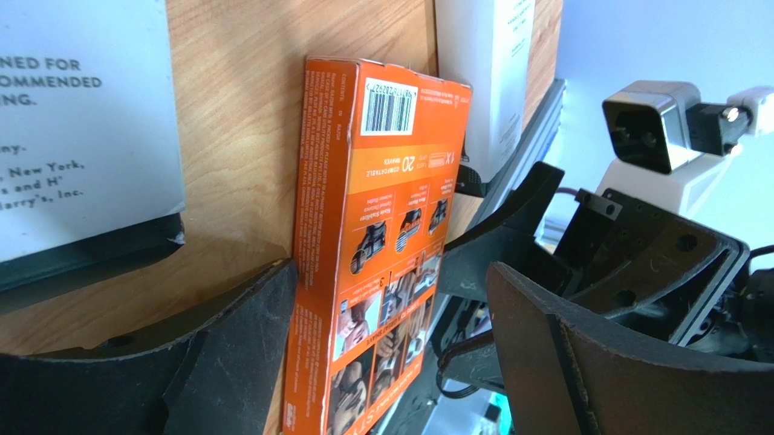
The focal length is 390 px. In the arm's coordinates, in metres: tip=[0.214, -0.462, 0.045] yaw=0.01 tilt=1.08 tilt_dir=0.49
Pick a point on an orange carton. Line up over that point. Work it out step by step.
Orange carton: at (385, 112)
Spot straight below the gripper: (366, 262)
Offset right in the image: about 0.011 m
Offset up in the image: about 0.057 m
Image right, in the arm's axes = (cos(yaw), sin(yaw)) = (cos(0.01), sin(0.01)) = (1.000, 0.010)
Image up, in the arm's axes = (-sin(yaw), cos(yaw)) = (-0.010, 1.000)
Move = offset right * image right + offset up * image up = 0.011 * (1.000, 0.010) + 0.057 * (-0.010, 1.000) = (0.010, 0.057) m
Target = tip + move = (0.214, -0.462) + (0.010, 0.057) = (0.224, -0.405) m
Distance to move = sqrt(0.010^2 + 0.057^2) = 0.058 m
Lined up to begin with (within 0.02 m)? 0.058 >= 0.02, so no
